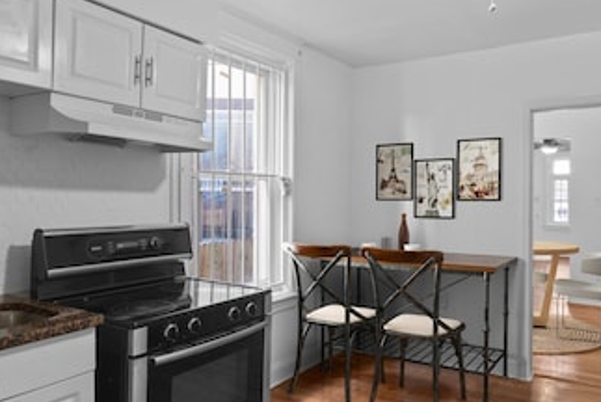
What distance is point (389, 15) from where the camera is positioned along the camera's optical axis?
3.31 m

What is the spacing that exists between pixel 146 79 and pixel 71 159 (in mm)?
483

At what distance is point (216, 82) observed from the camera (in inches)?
135

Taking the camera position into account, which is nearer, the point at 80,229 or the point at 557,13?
the point at 80,229

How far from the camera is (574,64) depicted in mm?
3544

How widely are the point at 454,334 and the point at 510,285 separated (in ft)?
2.88

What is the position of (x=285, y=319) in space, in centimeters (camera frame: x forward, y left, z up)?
(382, 9, -85)

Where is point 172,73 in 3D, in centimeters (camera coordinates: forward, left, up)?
(249, 58, 59)

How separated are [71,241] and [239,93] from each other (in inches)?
67.1

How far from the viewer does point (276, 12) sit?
3.35 meters

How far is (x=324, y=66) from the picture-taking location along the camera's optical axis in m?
4.30

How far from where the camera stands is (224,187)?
11.2 feet

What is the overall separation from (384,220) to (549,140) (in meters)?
3.37

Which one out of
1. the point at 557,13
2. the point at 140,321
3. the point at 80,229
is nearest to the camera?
the point at 140,321

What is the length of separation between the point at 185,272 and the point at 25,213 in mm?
902

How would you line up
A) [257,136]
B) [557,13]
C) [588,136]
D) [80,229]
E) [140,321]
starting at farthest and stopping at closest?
[588,136] → [257,136] → [557,13] → [80,229] → [140,321]

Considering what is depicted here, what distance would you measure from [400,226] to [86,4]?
2806 millimetres

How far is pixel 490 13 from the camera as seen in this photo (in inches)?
126

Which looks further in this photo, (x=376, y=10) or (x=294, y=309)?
(x=294, y=309)

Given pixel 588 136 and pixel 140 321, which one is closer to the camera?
pixel 140 321

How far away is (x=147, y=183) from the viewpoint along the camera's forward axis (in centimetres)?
275

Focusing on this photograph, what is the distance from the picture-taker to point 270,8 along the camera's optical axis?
3.29 metres

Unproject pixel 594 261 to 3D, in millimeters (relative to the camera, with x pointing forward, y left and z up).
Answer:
(4910, -2919, -597)
